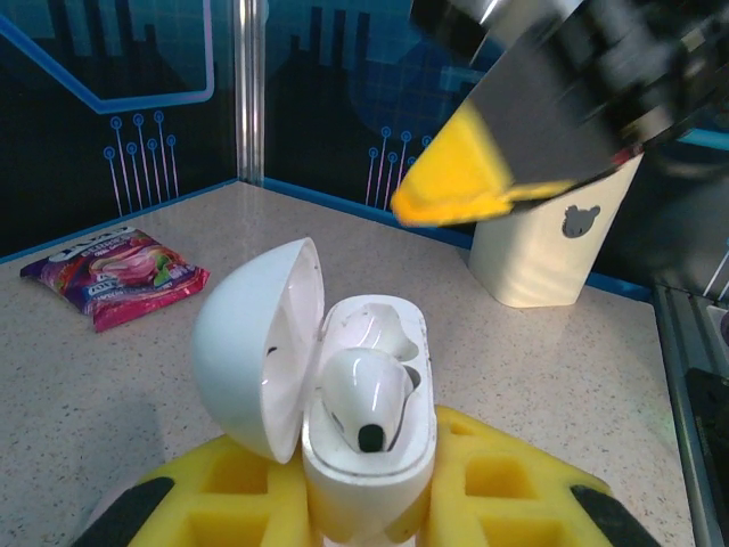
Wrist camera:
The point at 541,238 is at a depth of 50 centimetres.
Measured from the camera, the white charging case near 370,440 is 6 centimetres away.
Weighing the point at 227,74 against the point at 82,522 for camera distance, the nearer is the point at 82,522.
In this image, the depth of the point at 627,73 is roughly 16 centimetres.
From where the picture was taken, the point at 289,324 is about 7 centimetres away.
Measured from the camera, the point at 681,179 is 58 centimetres away.
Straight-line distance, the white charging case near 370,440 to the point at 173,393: 36 centimetres.
